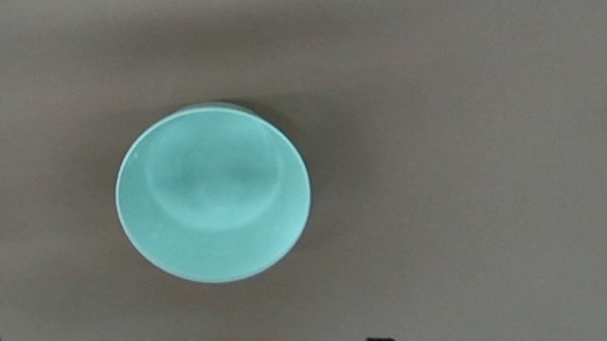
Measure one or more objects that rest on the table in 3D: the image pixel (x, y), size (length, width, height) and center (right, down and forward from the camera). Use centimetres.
- teal cup: [214, 193], [11.7, 11.5, 3.1], [-6.0, 1.6, 40.8] cm

